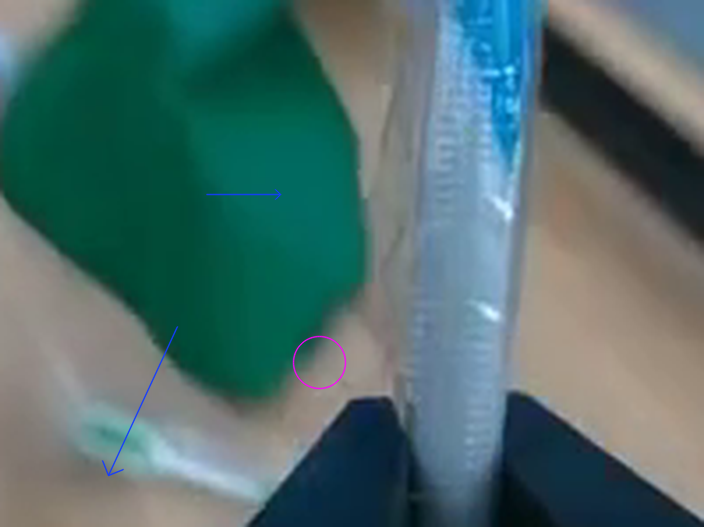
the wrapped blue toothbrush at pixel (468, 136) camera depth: 0.09 m
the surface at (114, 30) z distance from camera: 0.39 m
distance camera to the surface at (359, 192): 0.39 m
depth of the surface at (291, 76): 0.40 m
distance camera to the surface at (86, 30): 0.41 m
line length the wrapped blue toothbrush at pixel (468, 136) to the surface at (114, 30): 0.33 m
